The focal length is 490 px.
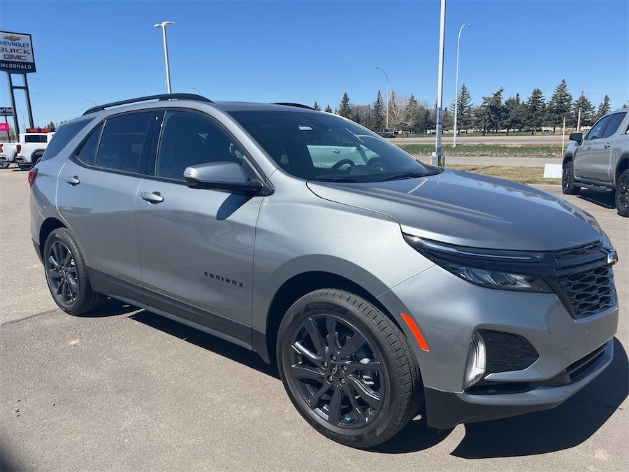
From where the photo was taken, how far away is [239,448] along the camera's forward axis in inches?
103

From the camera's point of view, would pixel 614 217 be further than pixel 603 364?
Yes

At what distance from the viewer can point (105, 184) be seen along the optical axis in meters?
3.81

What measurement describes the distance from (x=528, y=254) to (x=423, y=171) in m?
1.49

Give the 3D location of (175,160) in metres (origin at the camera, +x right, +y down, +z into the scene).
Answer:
(-0.96, -0.52, 3.40)

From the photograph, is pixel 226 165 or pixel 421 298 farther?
pixel 226 165

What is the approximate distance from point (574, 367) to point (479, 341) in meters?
0.58

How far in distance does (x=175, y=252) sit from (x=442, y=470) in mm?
2039

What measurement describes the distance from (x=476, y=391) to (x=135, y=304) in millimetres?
2688

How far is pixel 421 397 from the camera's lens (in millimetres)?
2359

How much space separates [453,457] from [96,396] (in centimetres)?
218

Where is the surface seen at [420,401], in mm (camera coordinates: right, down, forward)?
(510, 794, 2367)

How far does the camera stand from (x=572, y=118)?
7875cm

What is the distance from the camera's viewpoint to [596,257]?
8.02 feet

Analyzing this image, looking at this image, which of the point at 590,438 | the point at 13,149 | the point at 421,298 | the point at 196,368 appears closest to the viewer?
the point at 421,298

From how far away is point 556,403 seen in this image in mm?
2223

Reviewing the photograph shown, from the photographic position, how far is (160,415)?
9.55 ft

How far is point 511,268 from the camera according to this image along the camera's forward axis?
215 cm

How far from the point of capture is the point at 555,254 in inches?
89.3

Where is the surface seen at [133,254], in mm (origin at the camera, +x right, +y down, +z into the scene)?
(-1324, 138, 3590)

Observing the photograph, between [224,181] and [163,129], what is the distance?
41.8 inches

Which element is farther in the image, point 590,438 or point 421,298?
point 590,438

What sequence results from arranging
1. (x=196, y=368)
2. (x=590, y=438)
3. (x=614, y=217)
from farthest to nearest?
1. (x=614, y=217)
2. (x=196, y=368)
3. (x=590, y=438)
